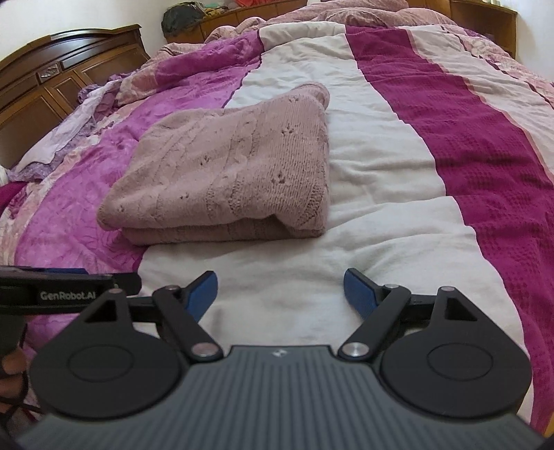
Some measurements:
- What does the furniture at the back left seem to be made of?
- It seems to be made of wood.
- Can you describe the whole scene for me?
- A black two-sided gripper with blue parts sits in the foreground over a bed covered in white and purple striped bedding. A folded pinkish-beige cloth item lies on the bed, with patterned fabric and wooden furniture toward the back. At the left edge, part of a hand is visible near a black device.
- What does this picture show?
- A black gripper reaches over a bed with striped bedding and a folded, pinkish-beige piece of fabric lying on it.
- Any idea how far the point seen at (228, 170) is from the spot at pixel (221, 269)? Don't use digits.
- Eight centimetres
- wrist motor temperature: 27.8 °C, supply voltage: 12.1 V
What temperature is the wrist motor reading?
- 27.8 °C
